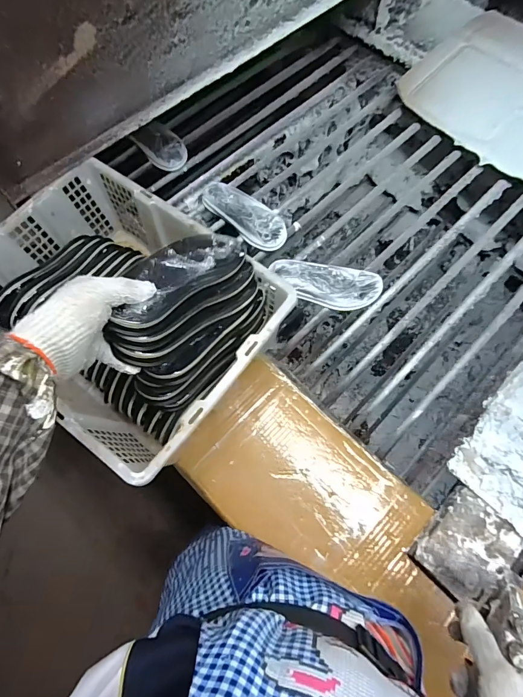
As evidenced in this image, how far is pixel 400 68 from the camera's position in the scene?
3.512ft

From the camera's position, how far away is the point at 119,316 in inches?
15.07

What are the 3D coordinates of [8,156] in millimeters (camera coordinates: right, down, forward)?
(-406, -308, 603)

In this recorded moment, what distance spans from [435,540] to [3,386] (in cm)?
58.9

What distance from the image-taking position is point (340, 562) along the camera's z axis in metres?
0.57

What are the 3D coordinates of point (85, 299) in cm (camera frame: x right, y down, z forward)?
(-16.3, -4.5, 34.8)

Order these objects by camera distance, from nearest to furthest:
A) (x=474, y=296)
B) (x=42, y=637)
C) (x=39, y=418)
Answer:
(x=39, y=418) → (x=474, y=296) → (x=42, y=637)

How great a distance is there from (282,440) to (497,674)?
1.233 feet

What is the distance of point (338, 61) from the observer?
3.681 ft

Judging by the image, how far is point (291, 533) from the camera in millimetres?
591

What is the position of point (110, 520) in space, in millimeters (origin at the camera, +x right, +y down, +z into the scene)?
(-528, 604, 1315)

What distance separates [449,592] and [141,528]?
1.06m

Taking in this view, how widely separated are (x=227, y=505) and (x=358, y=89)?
1167 mm

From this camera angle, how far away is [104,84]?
63.8 centimetres

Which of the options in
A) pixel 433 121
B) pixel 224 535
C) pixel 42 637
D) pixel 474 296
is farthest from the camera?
pixel 42 637

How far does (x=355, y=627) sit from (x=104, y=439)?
0.38m

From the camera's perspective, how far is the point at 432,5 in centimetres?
110.1

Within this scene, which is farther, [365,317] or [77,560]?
[77,560]

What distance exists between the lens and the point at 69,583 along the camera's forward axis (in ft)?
4.30

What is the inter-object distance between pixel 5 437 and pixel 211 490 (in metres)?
0.37

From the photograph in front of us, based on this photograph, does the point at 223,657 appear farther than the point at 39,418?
No

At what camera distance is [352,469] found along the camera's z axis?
2.046 ft

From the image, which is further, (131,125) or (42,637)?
(42,637)
